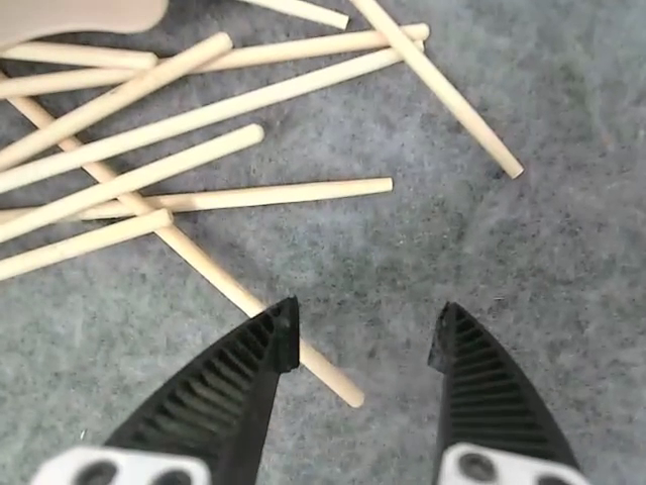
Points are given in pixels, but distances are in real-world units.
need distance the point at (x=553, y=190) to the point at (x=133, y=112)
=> 14.2cm
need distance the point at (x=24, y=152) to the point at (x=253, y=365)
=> 10.5cm
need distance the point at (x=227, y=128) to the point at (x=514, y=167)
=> 9.7cm
